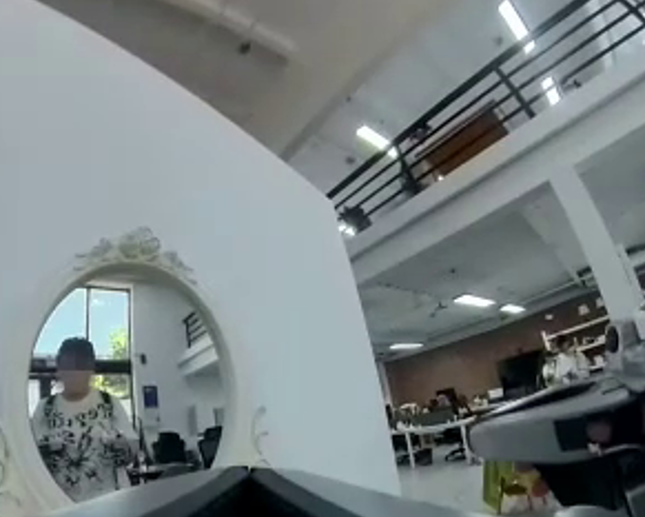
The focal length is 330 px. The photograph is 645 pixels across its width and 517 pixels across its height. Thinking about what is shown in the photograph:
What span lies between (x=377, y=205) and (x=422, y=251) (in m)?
0.865

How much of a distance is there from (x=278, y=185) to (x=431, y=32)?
13.448ft

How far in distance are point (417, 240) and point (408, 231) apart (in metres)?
0.136

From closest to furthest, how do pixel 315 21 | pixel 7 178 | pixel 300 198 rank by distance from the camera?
pixel 7 178
pixel 300 198
pixel 315 21

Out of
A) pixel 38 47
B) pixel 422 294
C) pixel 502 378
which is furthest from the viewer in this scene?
pixel 502 378

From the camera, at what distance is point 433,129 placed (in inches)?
146.32

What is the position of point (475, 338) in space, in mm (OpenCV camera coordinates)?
(3323, 1626, 6975)

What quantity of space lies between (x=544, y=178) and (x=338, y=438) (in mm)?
2796

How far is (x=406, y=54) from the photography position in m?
4.277

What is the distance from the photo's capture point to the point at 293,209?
1.350 metres

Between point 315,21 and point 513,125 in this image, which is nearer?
point 513,125

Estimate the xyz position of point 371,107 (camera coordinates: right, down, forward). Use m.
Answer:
(0.756, -2.217, 4.895)

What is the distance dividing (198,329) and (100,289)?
26.7 centimetres

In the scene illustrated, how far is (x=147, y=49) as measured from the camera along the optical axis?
4000mm

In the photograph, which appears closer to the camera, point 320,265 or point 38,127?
point 38,127

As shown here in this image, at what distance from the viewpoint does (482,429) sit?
0.198 metres

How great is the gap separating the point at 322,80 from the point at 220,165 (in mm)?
4054

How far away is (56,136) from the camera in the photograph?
0.725m

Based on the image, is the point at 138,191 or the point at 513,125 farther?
the point at 513,125

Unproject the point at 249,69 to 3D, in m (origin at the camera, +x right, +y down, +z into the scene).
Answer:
(-0.987, -2.846, 4.683)

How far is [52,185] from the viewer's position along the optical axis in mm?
658

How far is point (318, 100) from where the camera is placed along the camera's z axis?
4650 millimetres

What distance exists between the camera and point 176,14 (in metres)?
3.766
